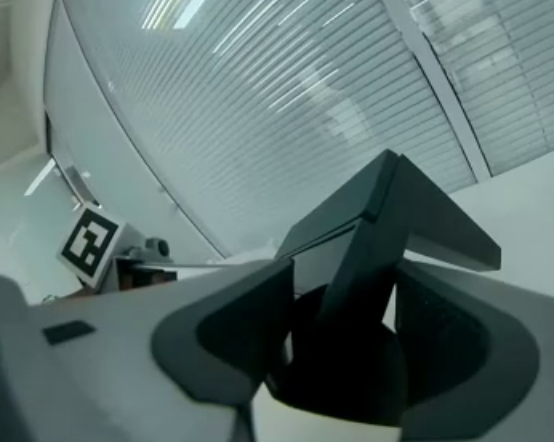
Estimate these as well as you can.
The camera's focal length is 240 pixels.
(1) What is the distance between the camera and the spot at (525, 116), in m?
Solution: Roughly 0.287 meters
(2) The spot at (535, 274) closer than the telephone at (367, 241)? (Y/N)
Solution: N
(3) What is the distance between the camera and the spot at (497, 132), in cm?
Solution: Roughly 34.2 centimeters
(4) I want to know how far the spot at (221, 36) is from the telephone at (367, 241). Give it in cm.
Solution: Roughly 66.4 centimeters
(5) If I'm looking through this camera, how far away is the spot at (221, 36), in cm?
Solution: Roughly 52.0 centimeters
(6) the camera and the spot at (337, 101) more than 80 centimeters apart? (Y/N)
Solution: N
